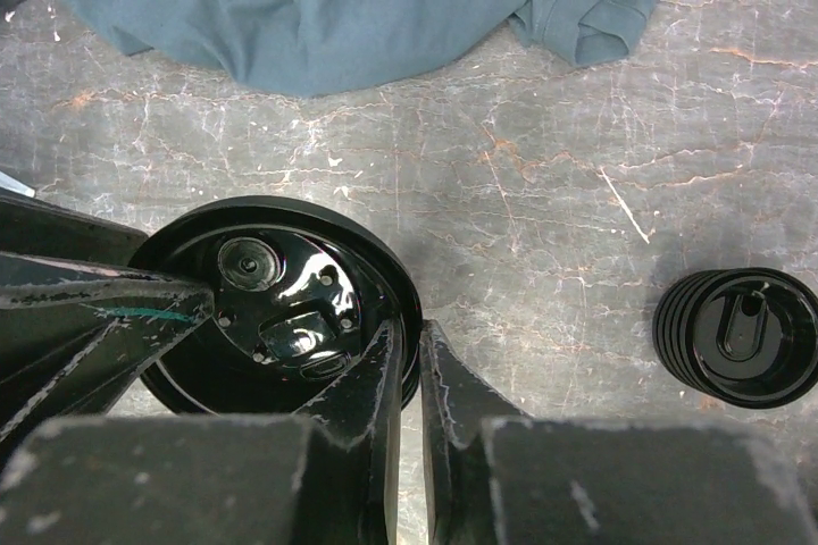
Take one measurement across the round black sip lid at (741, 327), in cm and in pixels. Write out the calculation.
Actual span ≈ 8.7 cm
Edge pixels: (741, 269), (741, 405)
Apparent span = 405 − 269 = 136 px
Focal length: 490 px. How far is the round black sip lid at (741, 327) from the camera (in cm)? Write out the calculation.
Depth = focal length × actual span ÷ apparent span = 490 × 8.7 ÷ 136 = 31.3 cm
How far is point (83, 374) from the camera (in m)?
0.12
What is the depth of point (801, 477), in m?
0.38
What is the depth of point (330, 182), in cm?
40.1
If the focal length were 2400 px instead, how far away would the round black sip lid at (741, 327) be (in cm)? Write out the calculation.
Depth = focal length × actual span ÷ apparent span = 2400 × 8.7 ÷ 136 = 153.5 cm
